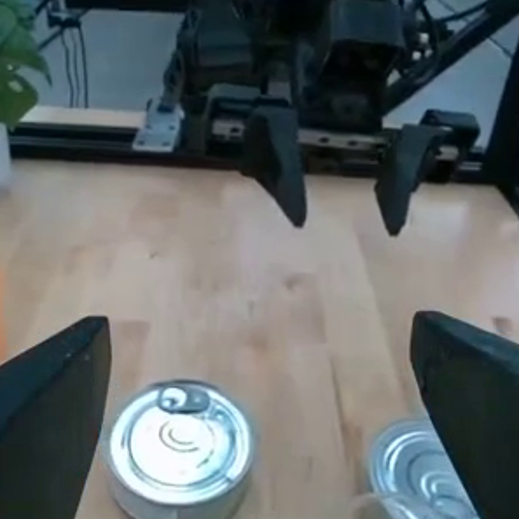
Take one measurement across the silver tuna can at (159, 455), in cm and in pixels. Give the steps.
Actual span ≈ 8.2 cm
Opposite edges: (105, 455), (254, 455)
Apparent span = 254 − 105 = 149 px
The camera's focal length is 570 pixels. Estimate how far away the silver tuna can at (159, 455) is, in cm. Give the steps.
Distance = focal length × actual span ÷ apparent span = 570 × 8.2 ÷ 149 = 31.4 cm
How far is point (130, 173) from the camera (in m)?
0.674
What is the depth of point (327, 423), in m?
0.374
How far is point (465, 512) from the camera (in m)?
0.288
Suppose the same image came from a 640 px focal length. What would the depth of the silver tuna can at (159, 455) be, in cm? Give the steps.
Distance = focal length × actual span ÷ apparent span = 640 × 8.2 ÷ 149 = 35.2 cm
